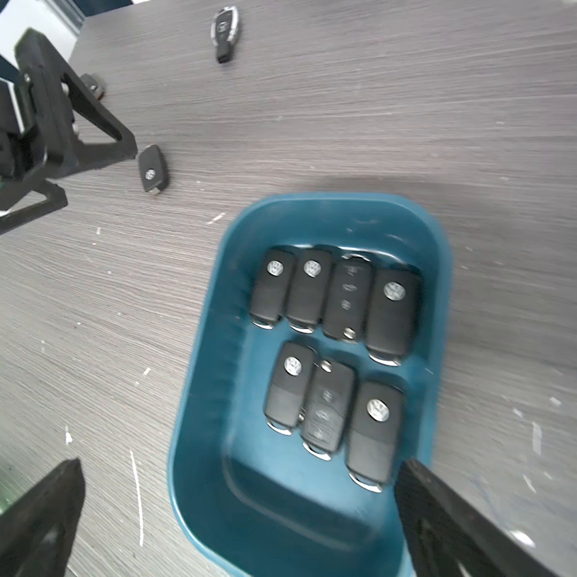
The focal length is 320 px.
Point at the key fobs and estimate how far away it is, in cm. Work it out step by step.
Location: (391, 304)
Endpoints: (386, 359), (398, 269)
Span in pixels = √((398 - 386)² + (359 - 269)²) = 91 px
Physical span ≈ 6.3 cm
Distance = focal length × physical span / span in pixels = 320 × 6.3 / 91 = 22.2 cm
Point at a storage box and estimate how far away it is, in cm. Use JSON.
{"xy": [201, 359], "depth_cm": 25.9}
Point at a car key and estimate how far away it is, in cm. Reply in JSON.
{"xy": [154, 169], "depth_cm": 41.7}
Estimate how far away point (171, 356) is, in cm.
35.0
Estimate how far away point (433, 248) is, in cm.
20.8
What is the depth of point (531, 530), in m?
0.20
